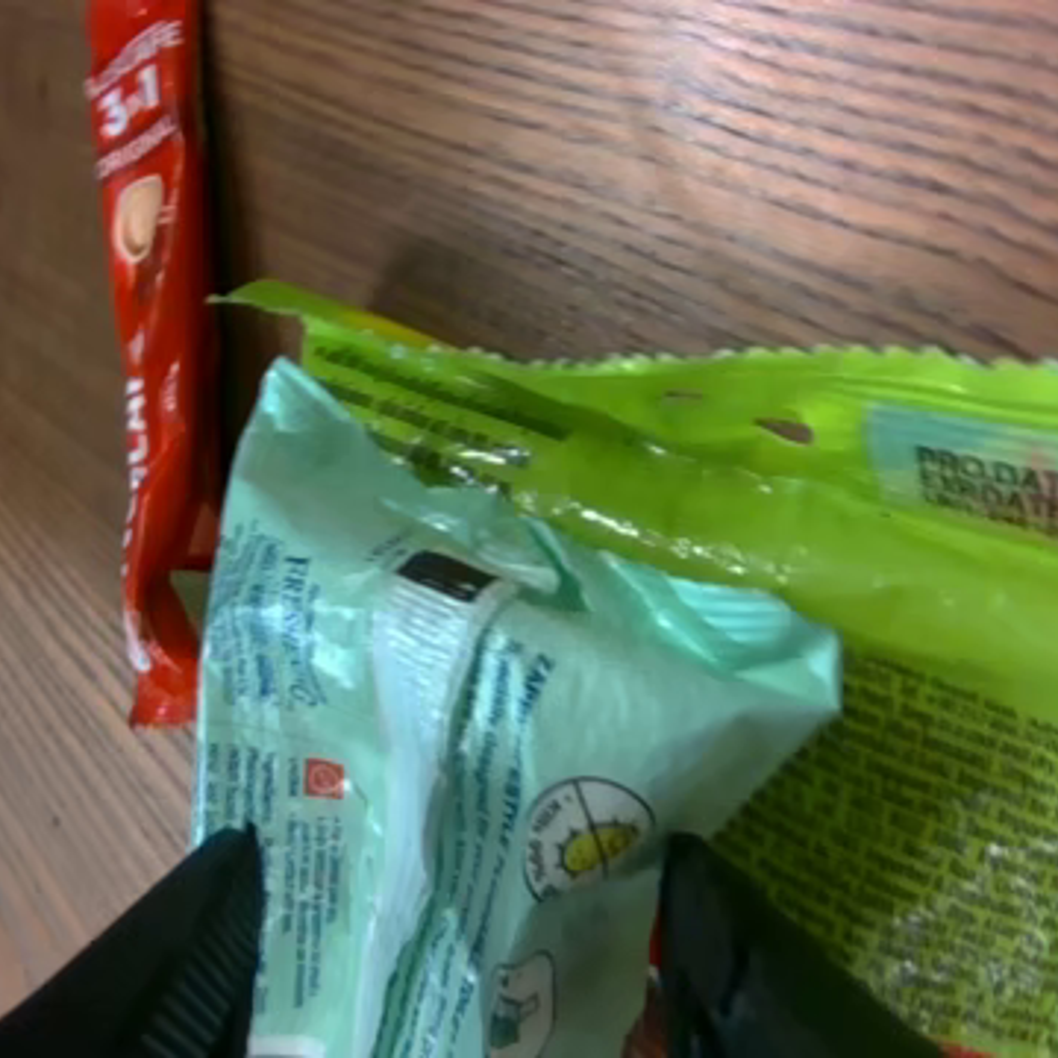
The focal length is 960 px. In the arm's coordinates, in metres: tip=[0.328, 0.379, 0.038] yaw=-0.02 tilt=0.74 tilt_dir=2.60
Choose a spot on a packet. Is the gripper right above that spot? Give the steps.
Packet: at (498, 703)
Spot straight below the gripper: (456, 876)
Error right in the image ≈ 0.008 m
Error up in the image ≈ 0.020 m
Image right, in the arm's axes = (cos(yaw), sin(yaw)) = (cos(-0.02), sin(-0.02)) = (1.000, -0.020)
Image up, in the arm's axes = (-sin(yaw), cos(yaw)) = (0.020, 1.000)
Move = error right × image right + error up × image up = 0.008 × (1.000, -0.020) + 0.020 × (0.020, 1.000) = (0.008, 0.020) m
Target = tip + move = (0.328, 0.379) + (0.008, 0.020) = (0.336, 0.399) m
Length of the move = √(0.008² + 0.020²) = 0.022 m
Lined up (within 0.02 m)? 0.022 ≥ 0.02, so no
